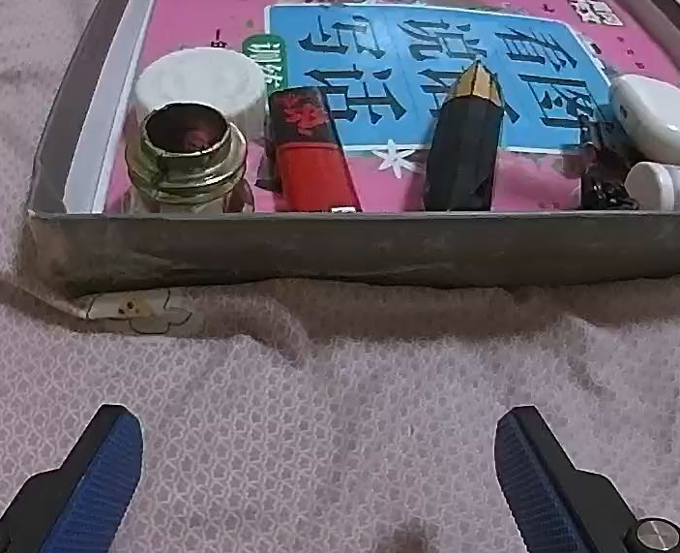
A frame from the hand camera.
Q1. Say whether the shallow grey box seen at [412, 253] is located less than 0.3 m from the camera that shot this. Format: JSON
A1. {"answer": true}

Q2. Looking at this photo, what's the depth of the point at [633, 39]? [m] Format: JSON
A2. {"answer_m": 0.299}

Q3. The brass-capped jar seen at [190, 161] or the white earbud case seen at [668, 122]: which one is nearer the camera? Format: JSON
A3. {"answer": "brass-capped jar"}

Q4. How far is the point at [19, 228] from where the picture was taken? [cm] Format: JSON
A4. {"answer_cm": 18.1}

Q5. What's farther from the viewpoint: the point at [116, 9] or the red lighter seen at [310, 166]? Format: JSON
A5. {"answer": "point at [116, 9]"}

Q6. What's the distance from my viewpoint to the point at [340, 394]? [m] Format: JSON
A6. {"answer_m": 0.171}

